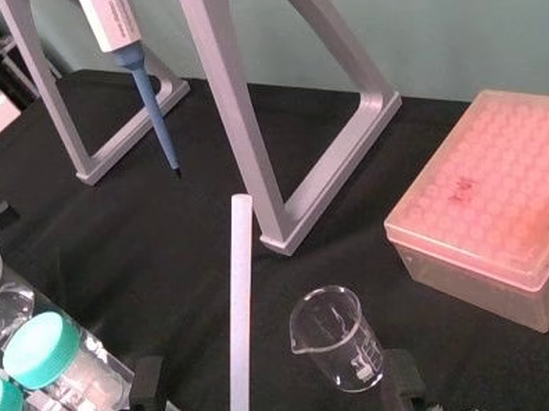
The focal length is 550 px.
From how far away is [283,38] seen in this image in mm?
927

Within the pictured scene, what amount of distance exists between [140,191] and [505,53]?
1.595 feet

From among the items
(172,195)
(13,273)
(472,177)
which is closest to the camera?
(472,177)

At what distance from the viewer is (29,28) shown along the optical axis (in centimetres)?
48.0

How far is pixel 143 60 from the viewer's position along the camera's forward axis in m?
0.354

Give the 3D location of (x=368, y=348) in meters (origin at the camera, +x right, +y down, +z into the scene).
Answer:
(0.047, 0.072, 0.283)

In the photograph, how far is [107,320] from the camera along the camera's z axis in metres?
0.422

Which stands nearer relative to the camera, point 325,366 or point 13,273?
point 325,366

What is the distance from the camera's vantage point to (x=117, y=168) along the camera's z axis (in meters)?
0.571

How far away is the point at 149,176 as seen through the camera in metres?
0.533

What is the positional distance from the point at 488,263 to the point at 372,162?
16.5 centimetres

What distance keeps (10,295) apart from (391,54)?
0.650 metres

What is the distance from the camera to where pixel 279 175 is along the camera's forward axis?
1.486 ft

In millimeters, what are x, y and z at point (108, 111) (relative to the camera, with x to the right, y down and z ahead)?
(-212, -120, 681)

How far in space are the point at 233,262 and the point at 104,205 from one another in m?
0.383

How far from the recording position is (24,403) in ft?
0.810

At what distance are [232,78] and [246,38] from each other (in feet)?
2.339

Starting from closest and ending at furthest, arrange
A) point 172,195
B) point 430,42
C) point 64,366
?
point 64,366, point 172,195, point 430,42

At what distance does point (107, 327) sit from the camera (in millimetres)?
416

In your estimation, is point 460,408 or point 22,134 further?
point 22,134

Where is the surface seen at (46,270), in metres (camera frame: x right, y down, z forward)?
(-0.214, 0.061, 0.503)

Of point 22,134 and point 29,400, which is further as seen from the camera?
point 22,134

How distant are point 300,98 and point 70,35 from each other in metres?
1.168
